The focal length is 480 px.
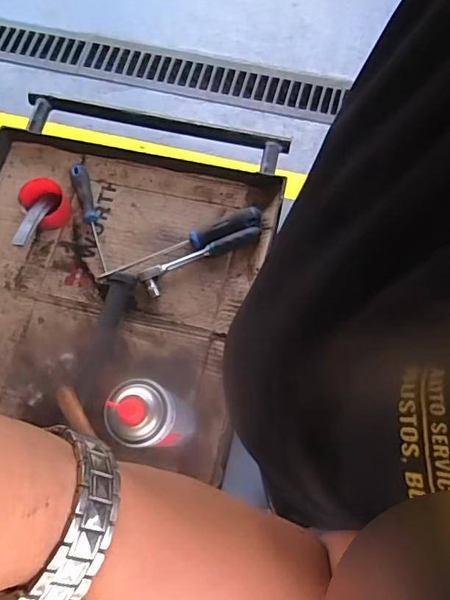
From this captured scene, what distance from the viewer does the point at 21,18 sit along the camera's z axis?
72.51 inches

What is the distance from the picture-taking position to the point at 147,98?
175.4cm

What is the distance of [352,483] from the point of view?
39.7cm

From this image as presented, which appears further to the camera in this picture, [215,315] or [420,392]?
[215,315]

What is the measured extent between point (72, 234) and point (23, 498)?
0.649 meters

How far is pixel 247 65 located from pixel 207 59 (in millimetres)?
156

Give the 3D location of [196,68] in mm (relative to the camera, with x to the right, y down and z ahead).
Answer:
(-108, -879, 1814)

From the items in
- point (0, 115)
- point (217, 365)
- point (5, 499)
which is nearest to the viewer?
point (5, 499)

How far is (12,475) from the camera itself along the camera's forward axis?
132 millimetres

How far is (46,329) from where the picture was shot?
69.8 cm

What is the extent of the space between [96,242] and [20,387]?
0.239 m

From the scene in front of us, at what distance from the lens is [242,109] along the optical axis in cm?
173.1

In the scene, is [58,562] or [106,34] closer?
[58,562]

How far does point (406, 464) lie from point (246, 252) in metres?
0.520

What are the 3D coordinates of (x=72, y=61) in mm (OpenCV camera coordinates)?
(-579, -906, 1813)

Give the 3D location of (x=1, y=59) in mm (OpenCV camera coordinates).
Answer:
(-848, -915, 1813)

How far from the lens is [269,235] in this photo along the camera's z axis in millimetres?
705

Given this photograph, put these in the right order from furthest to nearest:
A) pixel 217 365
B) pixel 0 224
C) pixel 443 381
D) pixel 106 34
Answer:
pixel 106 34 → pixel 0 224 → pixel 217 365 → pixel 443 381

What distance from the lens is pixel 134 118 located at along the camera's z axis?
787 mm

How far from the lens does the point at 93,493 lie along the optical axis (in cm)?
15.8

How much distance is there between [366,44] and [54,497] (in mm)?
1981

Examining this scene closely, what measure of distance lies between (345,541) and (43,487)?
9.07 inches

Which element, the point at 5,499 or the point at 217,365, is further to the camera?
the point at 217,365
